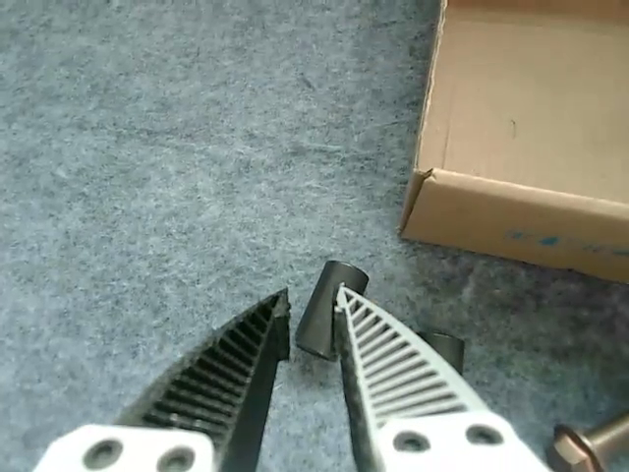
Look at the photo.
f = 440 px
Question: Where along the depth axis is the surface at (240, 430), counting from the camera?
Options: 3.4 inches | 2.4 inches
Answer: 3.4 inches

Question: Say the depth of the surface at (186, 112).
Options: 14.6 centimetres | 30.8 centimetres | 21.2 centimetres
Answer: 21.2 centimetres

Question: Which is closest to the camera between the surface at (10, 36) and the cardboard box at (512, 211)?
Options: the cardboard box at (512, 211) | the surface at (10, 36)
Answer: the cardboard box at (512, 211)

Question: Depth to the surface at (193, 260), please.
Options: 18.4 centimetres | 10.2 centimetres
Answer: 18.4 centimetres

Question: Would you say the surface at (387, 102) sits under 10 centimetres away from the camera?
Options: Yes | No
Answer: No

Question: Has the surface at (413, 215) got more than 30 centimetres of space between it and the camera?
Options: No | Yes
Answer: No

